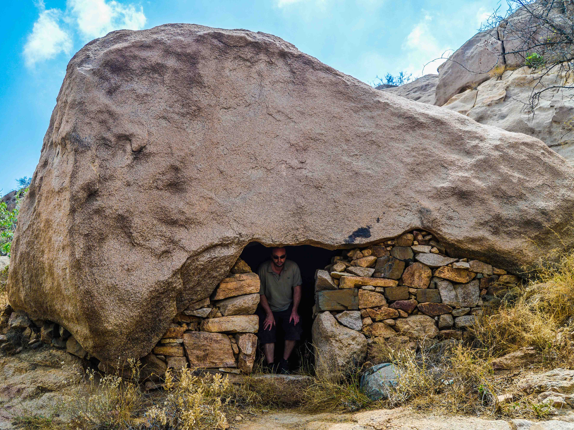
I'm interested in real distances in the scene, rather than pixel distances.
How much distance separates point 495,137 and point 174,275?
389 centimetres

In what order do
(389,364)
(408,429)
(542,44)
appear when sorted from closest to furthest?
(408,429) → (389,364) → (542,44)

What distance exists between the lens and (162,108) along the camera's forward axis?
166 inches

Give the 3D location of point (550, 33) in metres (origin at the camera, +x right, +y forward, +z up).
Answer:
(4.49, 7.07, 3.10)

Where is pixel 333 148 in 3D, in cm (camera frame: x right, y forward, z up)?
(50, 451, 73)

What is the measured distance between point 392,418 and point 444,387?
0.59 meters

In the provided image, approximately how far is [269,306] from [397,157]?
7.46ft

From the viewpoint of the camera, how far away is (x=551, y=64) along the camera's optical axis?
651 centimetres

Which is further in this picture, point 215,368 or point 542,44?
point 542,44

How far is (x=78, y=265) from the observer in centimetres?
350

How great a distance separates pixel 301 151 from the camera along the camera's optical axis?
4.44m

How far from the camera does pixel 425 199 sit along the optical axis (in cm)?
435

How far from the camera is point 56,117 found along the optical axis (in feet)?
15.0

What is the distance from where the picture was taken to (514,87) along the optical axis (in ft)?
25.6

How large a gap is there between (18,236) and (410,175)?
433 centimetres

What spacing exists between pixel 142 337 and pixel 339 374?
1932 millimetres

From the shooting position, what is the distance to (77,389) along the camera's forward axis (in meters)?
3.81

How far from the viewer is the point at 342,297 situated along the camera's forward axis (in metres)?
4.33

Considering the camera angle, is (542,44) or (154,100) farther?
(542,44)

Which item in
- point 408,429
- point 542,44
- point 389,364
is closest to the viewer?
point 408,429

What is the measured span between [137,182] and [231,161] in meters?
0.94

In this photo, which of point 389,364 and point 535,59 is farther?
point 535,59

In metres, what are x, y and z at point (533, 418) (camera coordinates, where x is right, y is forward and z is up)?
(1.72, 2.90, -1.43)
